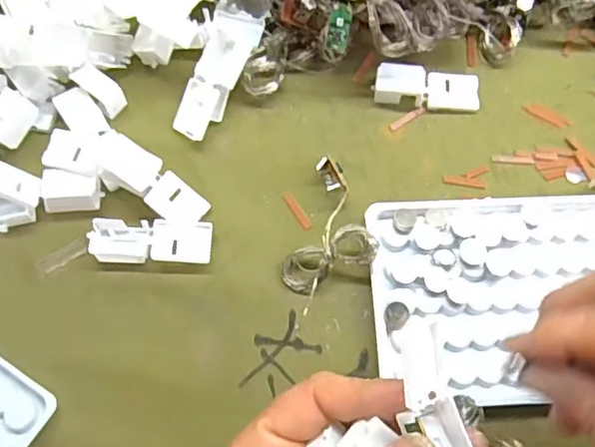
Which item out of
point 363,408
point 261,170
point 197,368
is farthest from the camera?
point 261,170

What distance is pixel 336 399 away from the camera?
0.21 m

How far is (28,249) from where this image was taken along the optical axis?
28.3 centimetres

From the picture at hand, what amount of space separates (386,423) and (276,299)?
0.09 metres

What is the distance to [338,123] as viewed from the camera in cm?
31.0

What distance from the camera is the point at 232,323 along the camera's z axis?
0.897 feet

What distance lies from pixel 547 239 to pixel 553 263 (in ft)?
0.04

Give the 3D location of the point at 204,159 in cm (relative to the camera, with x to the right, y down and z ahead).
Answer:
(-4.7, -3.2, 29.8)

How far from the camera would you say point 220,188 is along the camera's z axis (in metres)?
0.29

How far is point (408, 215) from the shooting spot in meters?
0.28

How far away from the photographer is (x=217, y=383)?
0.27m

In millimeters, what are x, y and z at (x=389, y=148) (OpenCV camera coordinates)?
(47, -39, 305)

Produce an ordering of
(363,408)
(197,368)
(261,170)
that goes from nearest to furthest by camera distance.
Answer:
(363,408) → (197,368) → (261,170)

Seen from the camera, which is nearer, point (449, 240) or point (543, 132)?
point (449, 240)

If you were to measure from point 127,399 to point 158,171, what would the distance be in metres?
0.10

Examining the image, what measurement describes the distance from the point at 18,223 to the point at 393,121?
0.633ft

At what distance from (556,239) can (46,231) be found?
0.25m

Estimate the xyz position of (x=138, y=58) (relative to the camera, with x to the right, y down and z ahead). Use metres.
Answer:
(-0.084, -0.087, 0.312)

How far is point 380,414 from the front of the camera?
0.21 m

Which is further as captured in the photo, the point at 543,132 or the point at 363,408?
the point at 543,132

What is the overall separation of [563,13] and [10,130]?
11.85 inches

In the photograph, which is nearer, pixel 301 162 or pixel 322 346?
pixel 322 346

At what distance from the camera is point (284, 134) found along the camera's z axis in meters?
0.30
